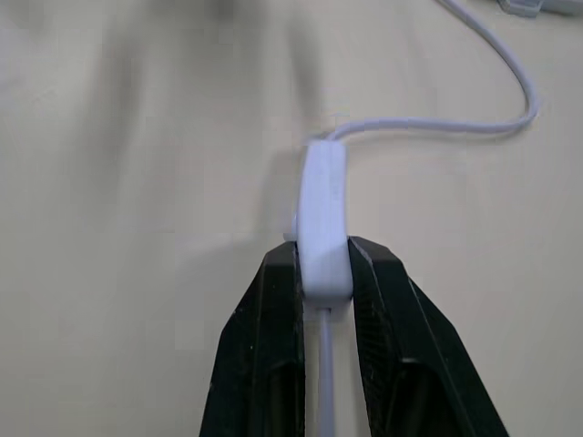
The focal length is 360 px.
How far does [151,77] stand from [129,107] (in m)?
0.020

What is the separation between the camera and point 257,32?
0.191 meters

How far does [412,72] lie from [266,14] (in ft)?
0.284

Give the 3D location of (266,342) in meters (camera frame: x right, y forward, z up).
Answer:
(-0.004, 0.063, -0.022)

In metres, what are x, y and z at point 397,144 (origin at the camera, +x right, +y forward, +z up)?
(0.050, 0.163, 0.034)

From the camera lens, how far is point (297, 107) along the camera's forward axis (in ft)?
0.552

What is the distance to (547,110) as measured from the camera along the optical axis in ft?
0.635

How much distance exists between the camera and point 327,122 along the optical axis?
16.6 cm

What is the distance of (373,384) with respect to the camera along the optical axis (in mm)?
70

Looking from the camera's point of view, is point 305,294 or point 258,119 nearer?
point 305,294

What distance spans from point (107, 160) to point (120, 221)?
2.9cm

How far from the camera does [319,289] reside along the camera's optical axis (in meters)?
0.084

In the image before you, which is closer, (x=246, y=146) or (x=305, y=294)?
(x=305, y=294)

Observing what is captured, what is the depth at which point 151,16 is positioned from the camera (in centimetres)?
18.5

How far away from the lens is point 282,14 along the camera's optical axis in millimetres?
201

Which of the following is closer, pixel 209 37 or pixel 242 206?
pixel 242 206

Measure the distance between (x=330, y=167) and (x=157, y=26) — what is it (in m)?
0.137

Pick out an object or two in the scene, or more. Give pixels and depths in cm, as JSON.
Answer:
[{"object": "switch", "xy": [325, 214], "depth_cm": 9.7}]
